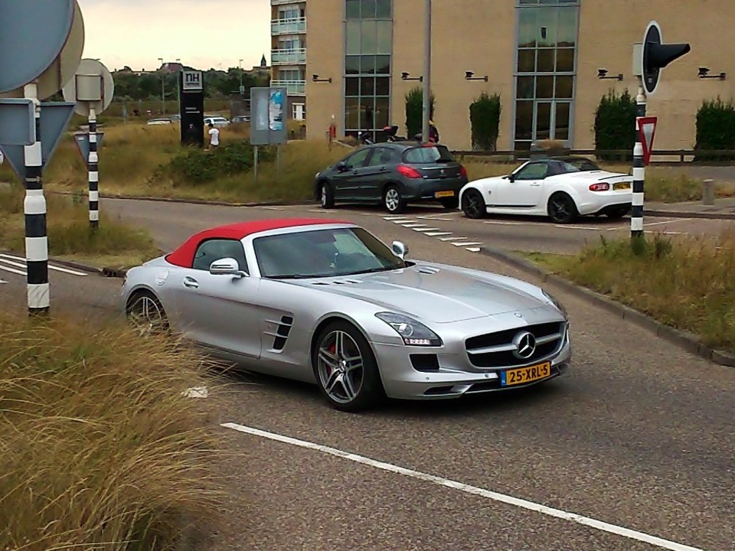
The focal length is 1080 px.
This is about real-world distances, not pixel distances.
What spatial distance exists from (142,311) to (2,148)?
2.90 metres

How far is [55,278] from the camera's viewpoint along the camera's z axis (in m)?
14.7

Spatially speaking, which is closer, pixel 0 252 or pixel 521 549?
pixel 521 549

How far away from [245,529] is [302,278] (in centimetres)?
351

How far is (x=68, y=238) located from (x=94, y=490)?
1337 centimetres

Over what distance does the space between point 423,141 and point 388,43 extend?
27393mm

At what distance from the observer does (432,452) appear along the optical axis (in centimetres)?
661

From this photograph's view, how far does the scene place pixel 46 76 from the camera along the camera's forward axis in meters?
9.48

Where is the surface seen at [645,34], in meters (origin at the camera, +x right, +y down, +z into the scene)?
(3.42, -2.96, 13.26)

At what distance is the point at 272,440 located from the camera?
690cm

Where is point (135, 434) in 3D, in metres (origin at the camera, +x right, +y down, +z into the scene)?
(-1.20, 0.82, 5.58)

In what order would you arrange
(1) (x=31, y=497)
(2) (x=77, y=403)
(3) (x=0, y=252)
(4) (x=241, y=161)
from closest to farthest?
(1) (x=31, y=497), (2) (x=77, y=403), (3) (x=0, y=252), (4) (x=241, y=161)

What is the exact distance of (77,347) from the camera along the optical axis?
6780 millimetres

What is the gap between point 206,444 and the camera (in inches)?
233

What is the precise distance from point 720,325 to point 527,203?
1256 cm

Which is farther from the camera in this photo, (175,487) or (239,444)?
(239,444)

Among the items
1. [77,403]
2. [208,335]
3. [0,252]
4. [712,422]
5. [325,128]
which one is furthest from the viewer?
[325,128]

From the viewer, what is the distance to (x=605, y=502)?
5.64 m

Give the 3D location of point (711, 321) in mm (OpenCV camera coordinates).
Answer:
(3090, 416, 9686)

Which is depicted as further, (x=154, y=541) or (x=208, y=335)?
(x=208, y=335)

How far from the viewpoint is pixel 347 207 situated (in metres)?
27.0

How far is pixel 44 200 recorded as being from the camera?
8731mm

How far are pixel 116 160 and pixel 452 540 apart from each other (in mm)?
33358
